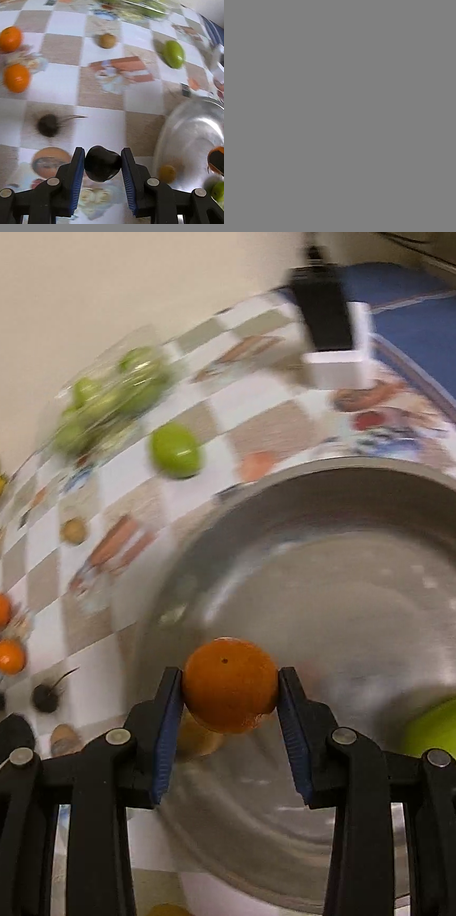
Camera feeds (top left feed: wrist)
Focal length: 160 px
Input: check: width of the dark purple fruit seen at (102, 167) < 4 cm? True or false?
Output: True
Input: The green mango seen at (174, 54) — depth (centimeters)?
Output: 24.3
Input: Estimate the camera's range to the dark purple fruit seen at (102, 167). Give it in centimeters.
Output: 11.1
Input: From the camera, how far is the brown fruit seen at (107, 40) (centimeters)?
Output: 22.9
